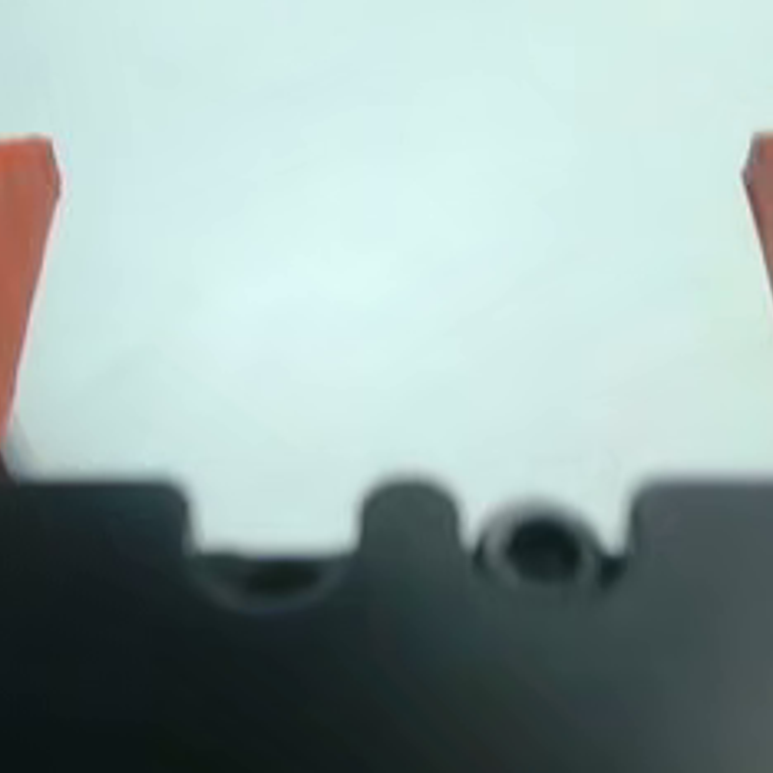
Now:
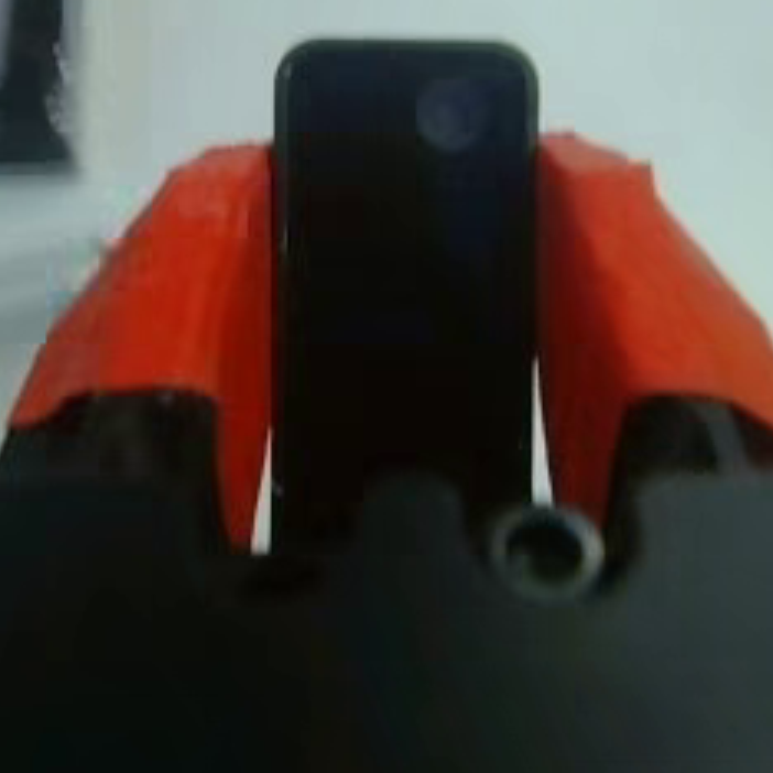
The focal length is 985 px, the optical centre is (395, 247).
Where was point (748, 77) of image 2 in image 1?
out of view
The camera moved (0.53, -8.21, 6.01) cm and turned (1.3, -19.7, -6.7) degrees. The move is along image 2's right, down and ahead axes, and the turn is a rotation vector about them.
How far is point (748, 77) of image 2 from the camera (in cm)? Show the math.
Match in image 1: out of view, so can't triangulate
Estimated depth ≈ 32.4 cm
